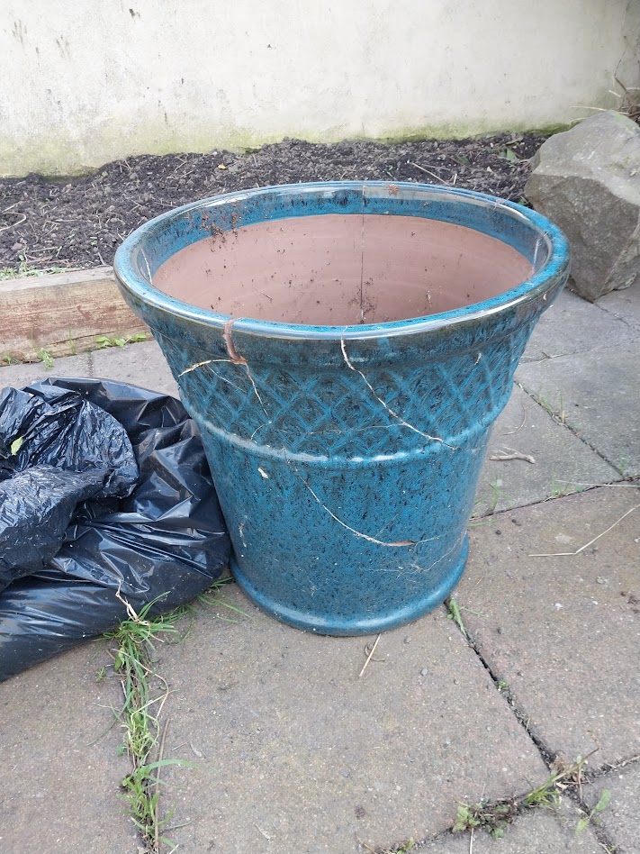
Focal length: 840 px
Of the point at <437, 278> and the weed sprouting from crack at <528, 801>, the camera is closer to the weed sprouting from crack at <528, 801>.
The estimated distance from the point at <286, 718> to the weed sprouting from crack at <528, 801> is 11.4 inches.
The point at <437, 278> and the point at <375, 212> are 4.8 inches apart.
